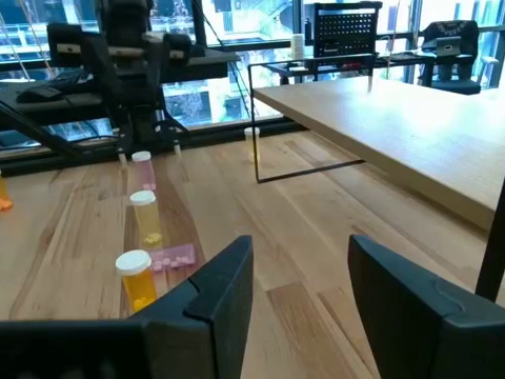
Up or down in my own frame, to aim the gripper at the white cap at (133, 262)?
down
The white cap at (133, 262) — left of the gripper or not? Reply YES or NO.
YES
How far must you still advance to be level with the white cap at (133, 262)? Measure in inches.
5.5 inches
